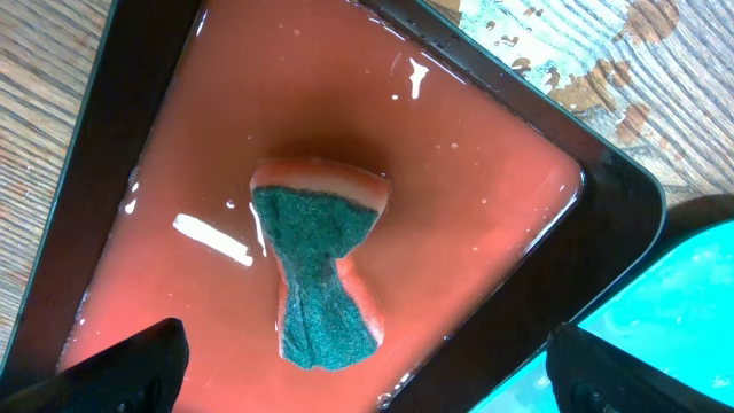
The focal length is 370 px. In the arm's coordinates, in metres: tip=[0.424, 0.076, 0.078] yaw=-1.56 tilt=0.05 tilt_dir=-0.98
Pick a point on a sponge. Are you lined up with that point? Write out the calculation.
Sponge: pixel (319, 199)
Where the gripper would land: (360, 236)
Error right in the picture ≈ -0.016 m
Error up in the picture ≈ 0.016 m
Picture right, in the arm's axes = (cos(yaw), sin(yaw)) = (cos(-1.56), sin(-1.56)) = (0.011, -1.000)
Picture up, in the arm's axes = (-sin(yaw), cos(yaw)) = (1.000, 0.011)
Move = error right * picture right + error up * picture up = -0.016 * (0.011, -1.000) + 0.016 * (1.000, 0.011) = (0.016, 0.016) m
Target = tip + move = (0.424, 0.076) + (0.016, 0.016) = (0.440, 0.092) m
Distance to move = sqrt(0.016^2 + 0.016^2) = 0.023 m
Lined up (within 0.02 m)? 0.023 >= 0.02, so no
